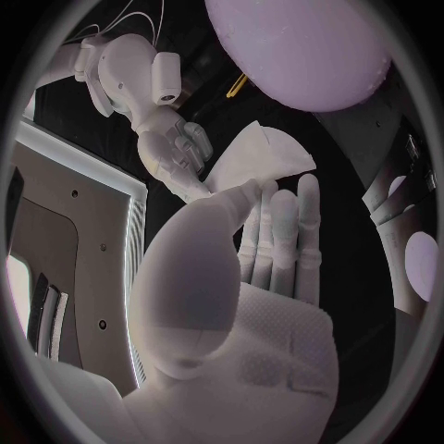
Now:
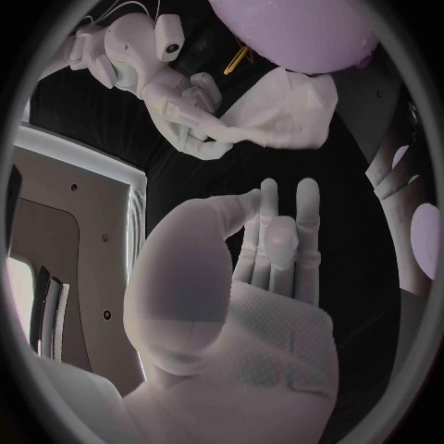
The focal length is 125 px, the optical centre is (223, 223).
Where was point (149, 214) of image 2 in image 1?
[148, 227]
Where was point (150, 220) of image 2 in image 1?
[149, 233]
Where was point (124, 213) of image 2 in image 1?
[123, 223]
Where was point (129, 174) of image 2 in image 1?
[130, 185]
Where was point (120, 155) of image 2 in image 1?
[121, 166]
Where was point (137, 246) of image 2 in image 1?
[136, 259]
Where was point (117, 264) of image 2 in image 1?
[114, 274]
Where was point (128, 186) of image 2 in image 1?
[128, 197]
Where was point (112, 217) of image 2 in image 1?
[111, 227]
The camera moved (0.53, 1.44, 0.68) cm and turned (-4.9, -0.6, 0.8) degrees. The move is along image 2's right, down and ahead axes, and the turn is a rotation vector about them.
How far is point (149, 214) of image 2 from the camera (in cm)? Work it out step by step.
In image 1: (148, 227)
Lens distortion: too large to triangulate
Estimated depth ≈ 122.3 cm
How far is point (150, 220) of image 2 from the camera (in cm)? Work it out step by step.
In image 1: (149, 233)
Lens distortion: too large to triangulate
Estimated depth ≈ 119.7 cm
